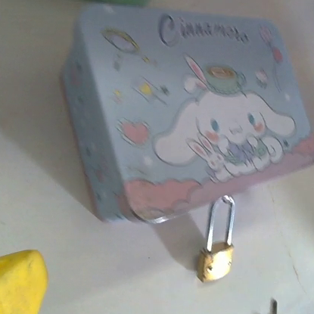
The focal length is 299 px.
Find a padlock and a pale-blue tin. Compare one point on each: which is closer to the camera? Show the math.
Padlock: pixel (215, 260), depth ≈ 23.7 cm
Pale-blue tin: pixel (189, 109), depth ≈ 18.8 cm
Comparison: 18.8 < 23.7
Closer to the camera: pale-blue tin
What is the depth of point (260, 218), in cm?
29.7
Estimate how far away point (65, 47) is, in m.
0.232
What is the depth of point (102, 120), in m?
0.159
